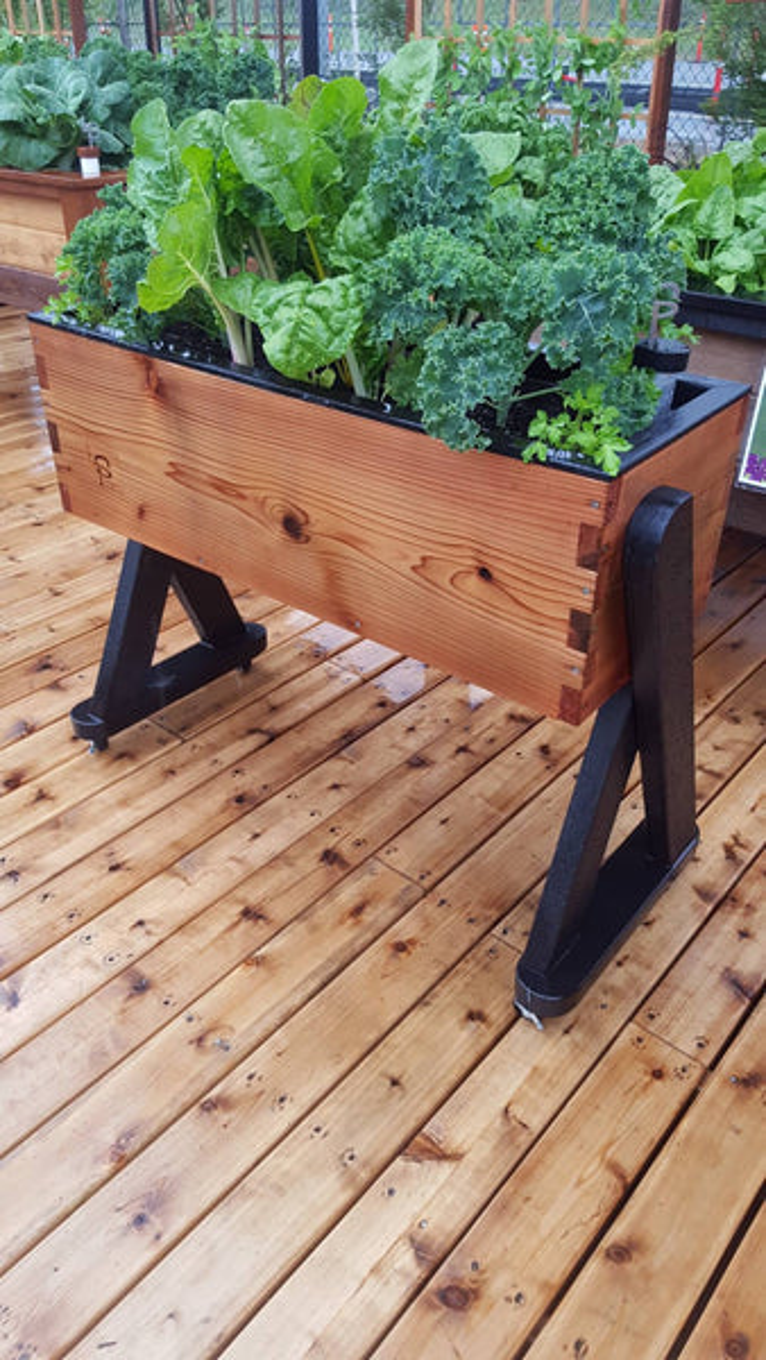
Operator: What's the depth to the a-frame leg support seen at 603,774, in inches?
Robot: 78.9 in, roughly.
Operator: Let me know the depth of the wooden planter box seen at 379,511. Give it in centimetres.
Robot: The camera is 198.9 cm from the wooden planter box seen at 379,511.
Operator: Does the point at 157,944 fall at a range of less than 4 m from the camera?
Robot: Yep
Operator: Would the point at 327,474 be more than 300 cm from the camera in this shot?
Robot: Nope
